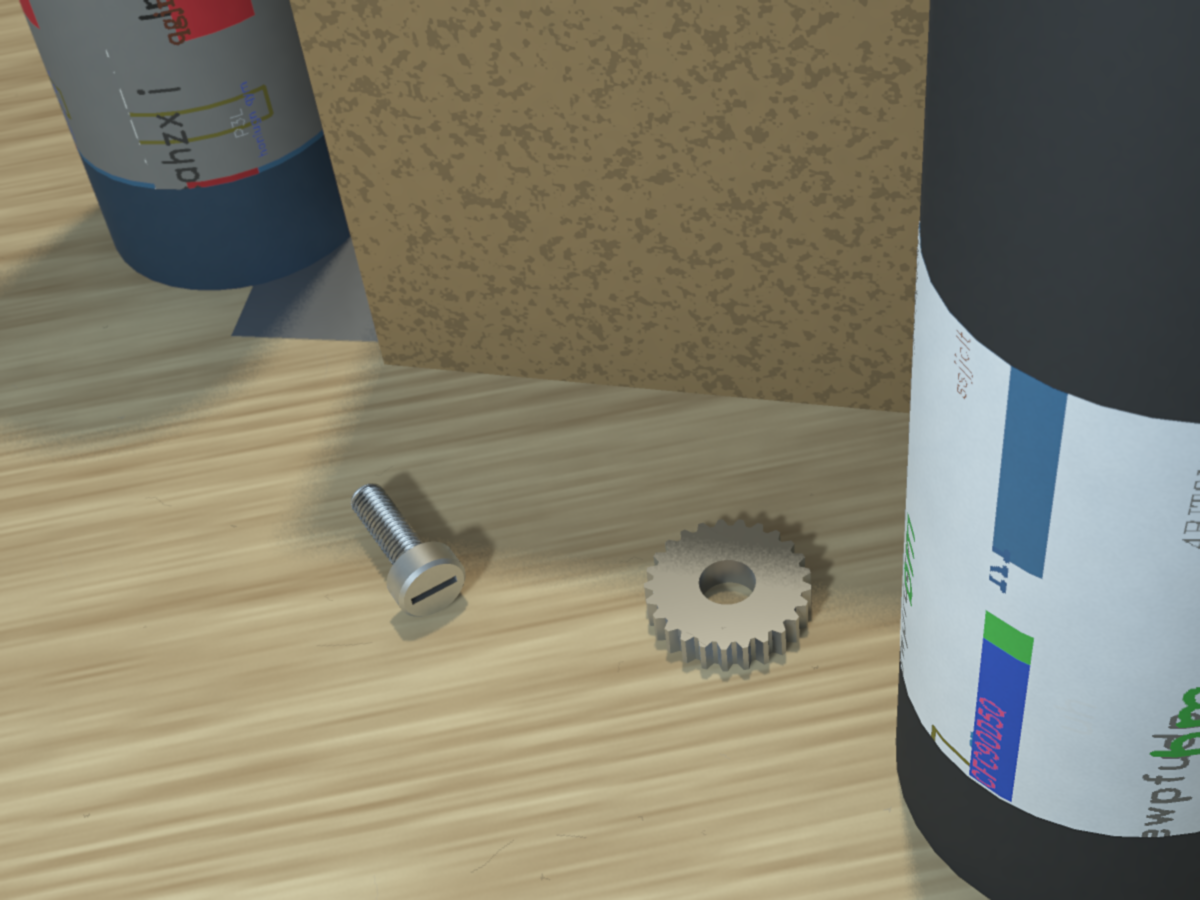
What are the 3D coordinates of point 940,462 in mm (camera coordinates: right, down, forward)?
(59, 2, 301)

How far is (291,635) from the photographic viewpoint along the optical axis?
17.43 inches

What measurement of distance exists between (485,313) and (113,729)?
0.493ft

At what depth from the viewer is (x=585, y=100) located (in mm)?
423

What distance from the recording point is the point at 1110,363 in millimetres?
252

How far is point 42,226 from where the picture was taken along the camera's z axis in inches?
22.54

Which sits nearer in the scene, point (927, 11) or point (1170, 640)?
point (1170, 640)

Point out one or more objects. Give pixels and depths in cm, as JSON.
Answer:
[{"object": "gear", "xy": [731, 623], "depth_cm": 42.0}]

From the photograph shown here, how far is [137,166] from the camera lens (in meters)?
0.508

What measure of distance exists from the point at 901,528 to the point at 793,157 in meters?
0.100

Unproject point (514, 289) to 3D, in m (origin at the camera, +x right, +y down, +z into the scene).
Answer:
(-0.024, -0.044, 0.475)

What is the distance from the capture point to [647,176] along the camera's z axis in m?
0.436

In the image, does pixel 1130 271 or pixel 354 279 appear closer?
pixel 1130 271

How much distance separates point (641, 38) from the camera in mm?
406

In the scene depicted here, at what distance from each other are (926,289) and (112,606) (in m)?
0.259

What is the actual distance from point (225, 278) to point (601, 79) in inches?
6.73

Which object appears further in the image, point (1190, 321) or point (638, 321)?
point (638, 321)

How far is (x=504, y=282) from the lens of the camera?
1.555ft
